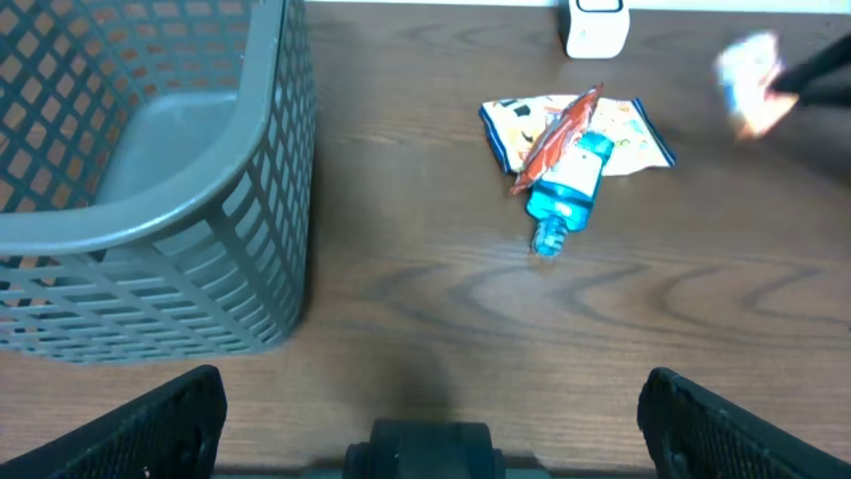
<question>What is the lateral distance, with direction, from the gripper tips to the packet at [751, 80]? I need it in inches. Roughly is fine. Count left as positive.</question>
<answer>-11</answer>
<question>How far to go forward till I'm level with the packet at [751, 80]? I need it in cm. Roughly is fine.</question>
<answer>33</answer>
